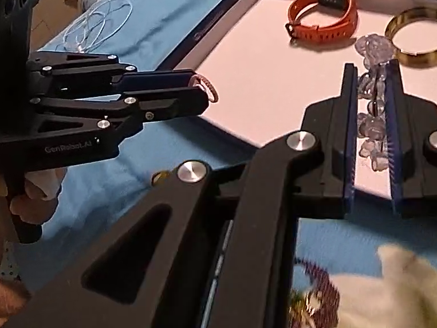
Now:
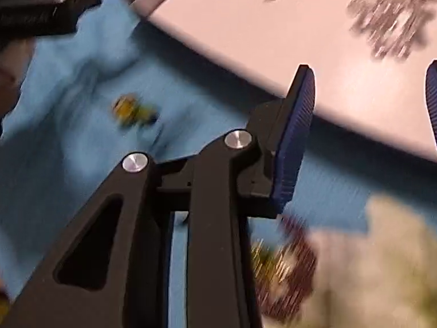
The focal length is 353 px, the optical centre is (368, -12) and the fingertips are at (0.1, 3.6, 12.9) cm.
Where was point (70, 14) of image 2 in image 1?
[113, 138]
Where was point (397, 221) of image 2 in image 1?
[406, 261]
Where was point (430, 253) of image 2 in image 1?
[436, 286]
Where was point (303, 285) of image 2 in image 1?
[328, 319]
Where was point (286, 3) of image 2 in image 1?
[296, 81]
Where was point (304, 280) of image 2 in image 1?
[329, 316]
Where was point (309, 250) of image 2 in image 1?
[330, 292]
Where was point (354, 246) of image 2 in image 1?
[370, 284]
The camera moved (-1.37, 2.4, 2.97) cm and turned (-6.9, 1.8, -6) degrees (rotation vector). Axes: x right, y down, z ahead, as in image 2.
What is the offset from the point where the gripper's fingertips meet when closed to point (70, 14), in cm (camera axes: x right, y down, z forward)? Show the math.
Same point in image 1: (113, 138)
Lens distortion: too large to triangulate
Estimated depth ≈ 11.3 cm
Right of the camera ≈ -13.0 cm
Down from the camera ≈ 1.1 cm
Offset = (right, down, depth) − fingertips = (-13.0, 1.1, 11.3) − (0.1, 3.6, 12.9) = (-13.1, -2.5, -1.6) cm
Would the fingertips close on that exact spot? no
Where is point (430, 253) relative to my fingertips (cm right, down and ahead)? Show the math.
Same point in image 1: (436, 286)
Lens distortion: too large to triangulate
Estimated depth ≈ 12.9 cm
Right of the camera ≈ 2.9 cm
Down from the camera ≈ 12.4 cm
Offset = (right, down, depth) − fingertips = (2.9, 12.4, 12.9) − (0.1, 3.6, 12.9) = (2.8, 8.8, 0.0) cm
Would the fingertips close on that exact spot? no
